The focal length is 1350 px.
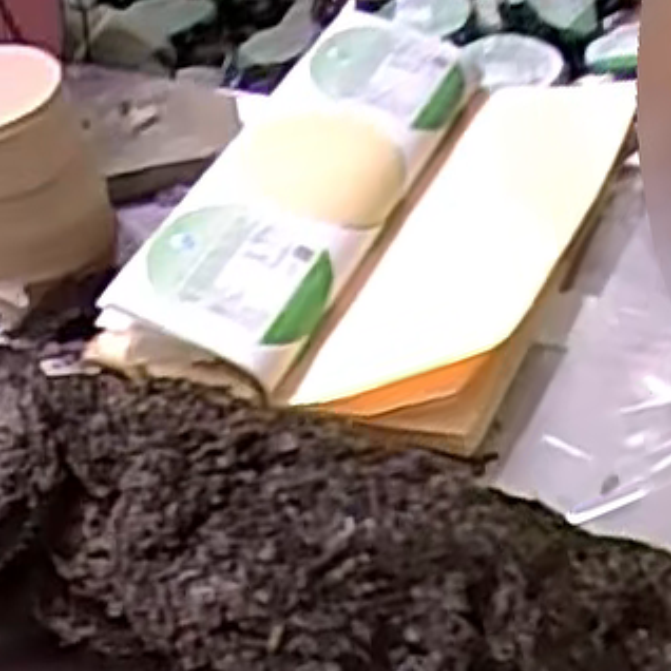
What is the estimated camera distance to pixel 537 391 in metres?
1.033

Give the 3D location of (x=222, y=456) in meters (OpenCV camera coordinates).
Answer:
(-0.072, 0.078, 0.864)

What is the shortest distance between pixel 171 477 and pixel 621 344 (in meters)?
0.417

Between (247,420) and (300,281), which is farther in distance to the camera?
(300,281)

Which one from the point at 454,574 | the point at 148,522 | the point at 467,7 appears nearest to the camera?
the point at 454,574

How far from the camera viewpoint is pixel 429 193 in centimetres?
120.9

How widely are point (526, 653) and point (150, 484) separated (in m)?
0.269

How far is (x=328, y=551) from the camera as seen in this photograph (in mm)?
778

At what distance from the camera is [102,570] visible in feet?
2.778

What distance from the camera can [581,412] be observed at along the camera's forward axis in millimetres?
1045

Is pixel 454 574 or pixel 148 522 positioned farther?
pixel 148 522

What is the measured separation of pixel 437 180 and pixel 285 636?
57.5 cm

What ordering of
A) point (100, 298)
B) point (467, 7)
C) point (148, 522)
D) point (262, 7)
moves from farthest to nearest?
point (262, 7) > point (467, 7) > point (100, 298) > point (148, 522)

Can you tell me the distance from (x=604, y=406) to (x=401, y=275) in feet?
0.676

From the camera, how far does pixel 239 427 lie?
889 millimetres

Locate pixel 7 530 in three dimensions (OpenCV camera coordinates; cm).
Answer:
(-20.9, 12.4, 85.2)

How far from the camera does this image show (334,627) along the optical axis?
744 mm

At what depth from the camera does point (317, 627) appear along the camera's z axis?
0.745 metres

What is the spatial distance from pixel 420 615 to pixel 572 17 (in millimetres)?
1362

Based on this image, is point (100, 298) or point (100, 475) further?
point (100, 298)

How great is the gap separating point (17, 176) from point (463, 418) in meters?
0.407

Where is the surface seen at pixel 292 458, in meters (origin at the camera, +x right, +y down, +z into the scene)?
(-0.028, 0.079, 0.858)

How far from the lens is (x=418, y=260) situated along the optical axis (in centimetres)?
116.2
